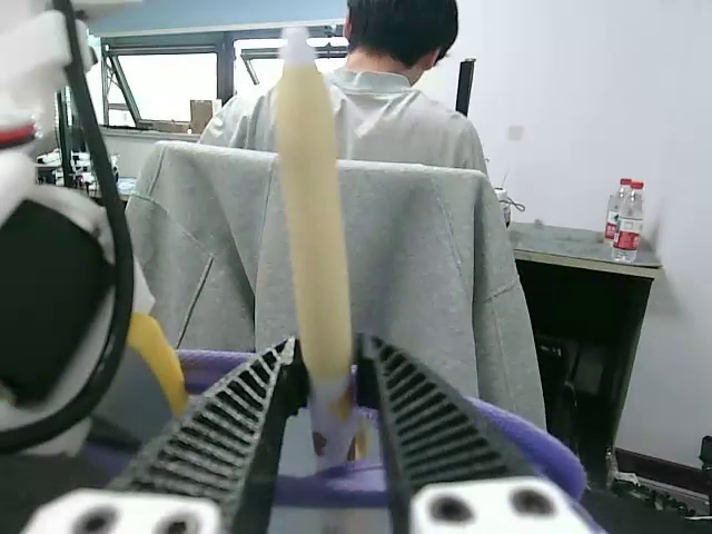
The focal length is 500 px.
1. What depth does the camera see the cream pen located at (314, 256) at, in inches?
4.5 in.
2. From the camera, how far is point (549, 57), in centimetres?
163.2 cm.
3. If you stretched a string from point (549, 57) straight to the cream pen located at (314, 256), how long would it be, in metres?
1.777 m.
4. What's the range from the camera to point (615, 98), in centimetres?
154.8 cm.
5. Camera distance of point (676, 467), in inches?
61.0 in.
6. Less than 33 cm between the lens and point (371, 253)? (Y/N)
N.
